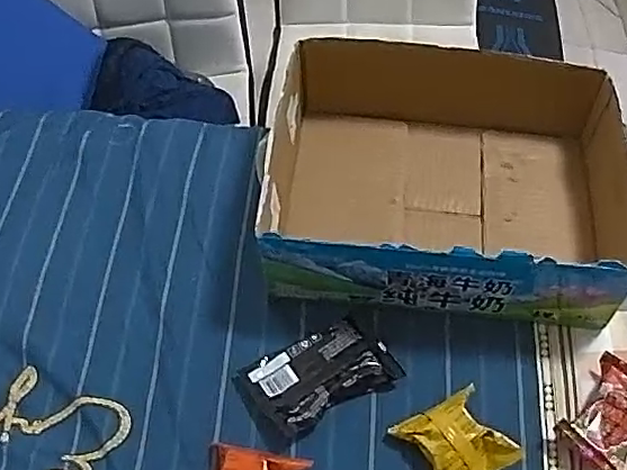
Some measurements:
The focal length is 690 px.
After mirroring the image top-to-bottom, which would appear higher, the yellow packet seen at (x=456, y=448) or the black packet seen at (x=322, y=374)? the yellow packet
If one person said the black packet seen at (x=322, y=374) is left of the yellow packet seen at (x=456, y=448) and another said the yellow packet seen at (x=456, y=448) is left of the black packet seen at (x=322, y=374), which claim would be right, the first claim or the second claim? the first claim
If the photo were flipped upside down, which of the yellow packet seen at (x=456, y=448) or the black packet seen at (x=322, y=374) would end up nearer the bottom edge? the black packet
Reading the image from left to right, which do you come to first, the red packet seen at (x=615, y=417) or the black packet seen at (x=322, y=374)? the black packet
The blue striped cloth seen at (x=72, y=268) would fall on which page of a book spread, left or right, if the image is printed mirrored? right
